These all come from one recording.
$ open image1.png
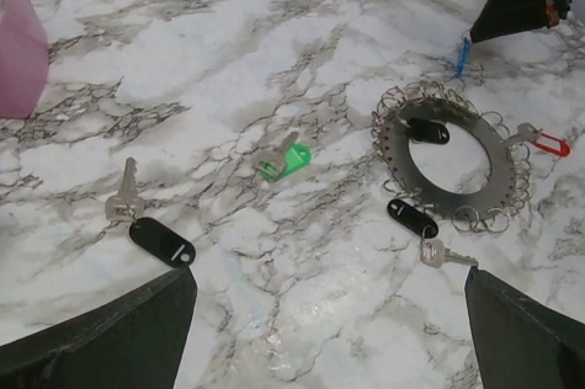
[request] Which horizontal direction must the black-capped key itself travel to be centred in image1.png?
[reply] Right.
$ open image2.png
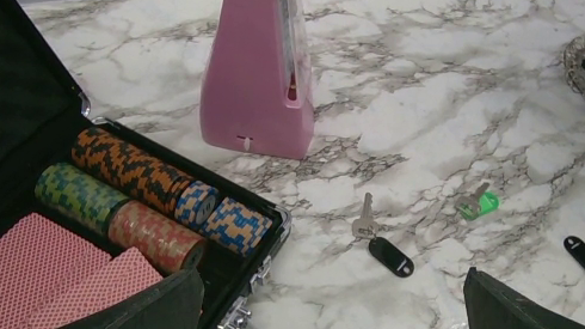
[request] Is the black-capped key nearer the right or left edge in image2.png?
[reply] Right.
